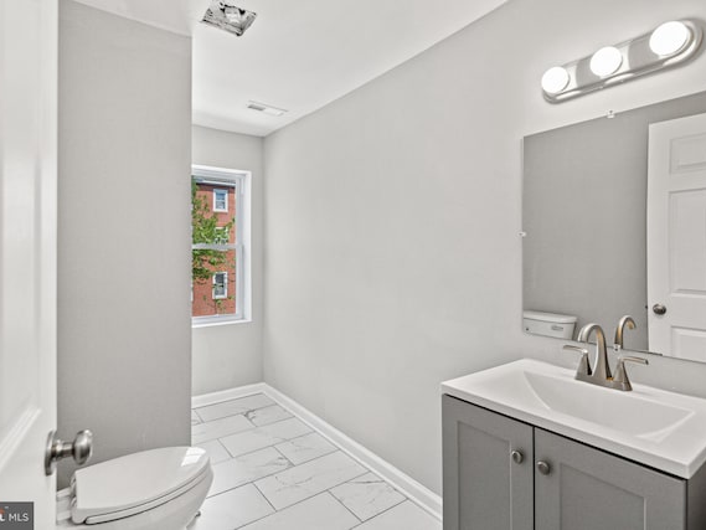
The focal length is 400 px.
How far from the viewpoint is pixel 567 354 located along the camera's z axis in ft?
5.18

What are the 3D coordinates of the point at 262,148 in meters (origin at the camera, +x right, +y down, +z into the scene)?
(-0.87, -1.12, 3.81)

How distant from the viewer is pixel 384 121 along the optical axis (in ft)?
7.97

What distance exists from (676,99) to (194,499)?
2187mm

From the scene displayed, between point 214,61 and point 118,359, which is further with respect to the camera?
point 214,61

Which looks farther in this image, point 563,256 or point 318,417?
point 318,417

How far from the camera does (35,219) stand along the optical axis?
0.66 m

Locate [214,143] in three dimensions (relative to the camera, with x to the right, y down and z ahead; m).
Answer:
(-1.25, -1.09, 3.53)

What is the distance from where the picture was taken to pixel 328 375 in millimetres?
2973

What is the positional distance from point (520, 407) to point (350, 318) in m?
1.62

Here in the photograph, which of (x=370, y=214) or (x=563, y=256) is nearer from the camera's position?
(x=563, y=256)

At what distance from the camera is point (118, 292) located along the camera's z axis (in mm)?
1835

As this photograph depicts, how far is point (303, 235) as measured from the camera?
129 inches

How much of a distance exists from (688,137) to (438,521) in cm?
195

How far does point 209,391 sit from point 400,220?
2.44 m

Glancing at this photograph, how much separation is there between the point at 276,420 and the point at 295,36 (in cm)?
272

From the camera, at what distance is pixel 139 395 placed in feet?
6.20

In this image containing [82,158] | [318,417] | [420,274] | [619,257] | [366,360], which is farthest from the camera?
[318,417]

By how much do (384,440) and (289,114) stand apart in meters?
2.48

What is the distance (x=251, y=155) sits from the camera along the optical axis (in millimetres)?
3754

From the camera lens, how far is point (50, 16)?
0.79 metres

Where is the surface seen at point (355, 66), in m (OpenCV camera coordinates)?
(0.01, -1.17, 2.35)

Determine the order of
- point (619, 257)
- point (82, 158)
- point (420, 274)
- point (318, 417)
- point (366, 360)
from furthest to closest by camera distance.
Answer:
point (318, 417) > point (366, 360) > point (420, 274) > point (82, 158) > point (619, 257)
